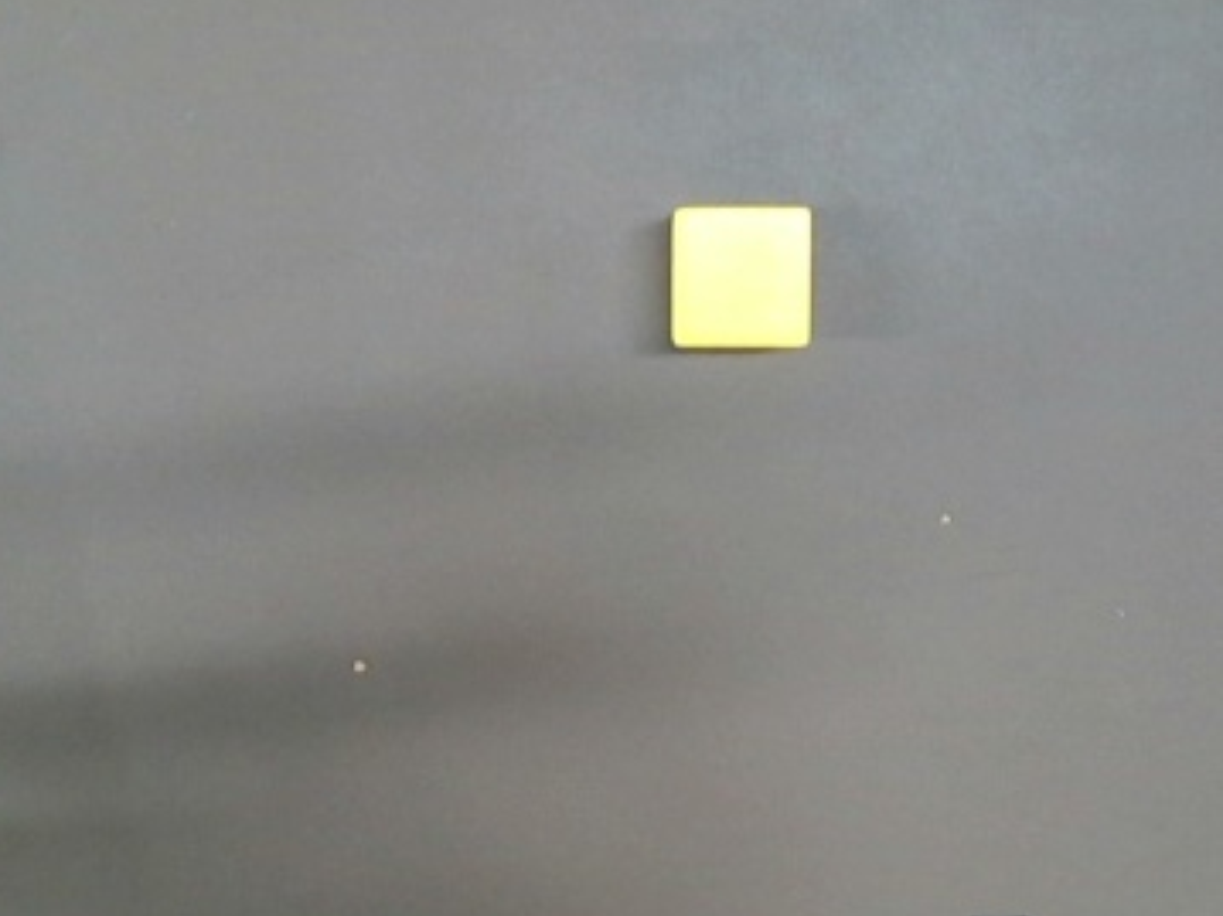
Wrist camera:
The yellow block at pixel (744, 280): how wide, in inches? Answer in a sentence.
The width of the yellow block at pixel (744, 280) is 2.0 in.
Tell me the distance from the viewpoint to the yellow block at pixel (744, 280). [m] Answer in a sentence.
From where the picture was taken, the yellow block at pixel (744, 280) is about 0.471 m away.
